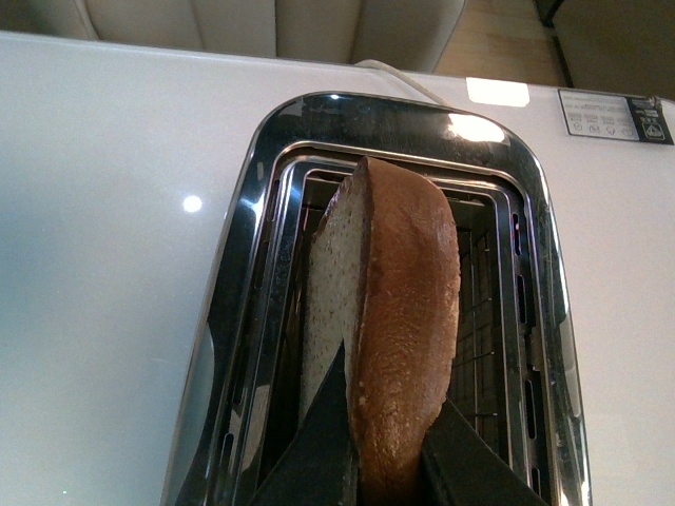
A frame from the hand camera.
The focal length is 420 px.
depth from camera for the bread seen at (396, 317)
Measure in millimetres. about 69 millimeters
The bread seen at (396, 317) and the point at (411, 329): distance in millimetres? about 3 millimeters
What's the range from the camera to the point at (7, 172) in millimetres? about 388 millimeters
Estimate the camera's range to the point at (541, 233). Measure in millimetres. about 190 millimeters
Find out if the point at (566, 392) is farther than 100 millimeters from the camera yes
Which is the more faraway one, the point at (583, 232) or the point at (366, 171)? the point at (583, 232)
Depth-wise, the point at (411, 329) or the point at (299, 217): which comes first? the point at (411, 329)
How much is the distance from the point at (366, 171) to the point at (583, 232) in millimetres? about 426 millimeters
